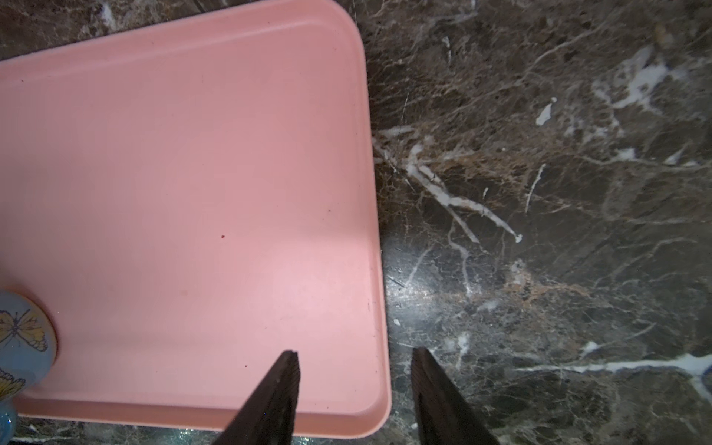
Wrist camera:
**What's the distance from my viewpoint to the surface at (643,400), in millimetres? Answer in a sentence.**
Relative to the camera, the surface at (643,400) sits at a depth of 160mm.

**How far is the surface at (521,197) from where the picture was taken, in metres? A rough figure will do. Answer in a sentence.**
The surface at (521,197) has a depth from the camera of 0.15m.

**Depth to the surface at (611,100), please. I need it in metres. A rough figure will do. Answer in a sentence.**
Looking through the camera, the surface at (611,100) is about 0.13m away.

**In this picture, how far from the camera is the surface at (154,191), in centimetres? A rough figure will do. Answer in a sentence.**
The surface at (154,191) has a depth from the camera of 18cm.

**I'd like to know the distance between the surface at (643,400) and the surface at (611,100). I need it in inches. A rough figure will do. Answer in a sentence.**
The Euclidean distance from the surface at (643,400) to the surface at (611,100) measures 7in.

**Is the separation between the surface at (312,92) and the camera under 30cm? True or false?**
True.

